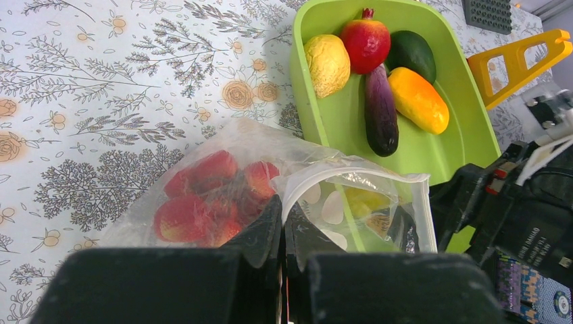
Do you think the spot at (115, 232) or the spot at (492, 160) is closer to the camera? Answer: The spot at (115, 232) sits closer.
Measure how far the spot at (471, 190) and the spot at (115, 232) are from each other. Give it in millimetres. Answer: Looks like 313mm.
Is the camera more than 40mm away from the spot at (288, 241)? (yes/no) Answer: yes
